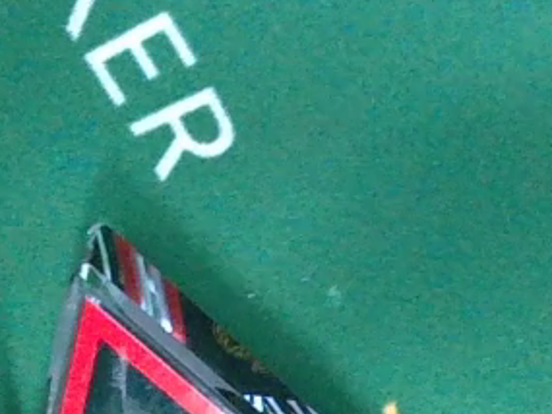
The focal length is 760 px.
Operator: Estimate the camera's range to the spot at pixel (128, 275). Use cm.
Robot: It's about 8.6 cm away.
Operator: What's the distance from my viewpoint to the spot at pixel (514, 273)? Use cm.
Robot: Depth: 8.6 cm.
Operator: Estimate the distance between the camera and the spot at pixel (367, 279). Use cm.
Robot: The depth is 8.8 cm.
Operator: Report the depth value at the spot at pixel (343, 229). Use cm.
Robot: I'd say 8.5 cm.
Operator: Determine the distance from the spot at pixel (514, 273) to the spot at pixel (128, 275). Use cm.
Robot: About 4.4 cm.
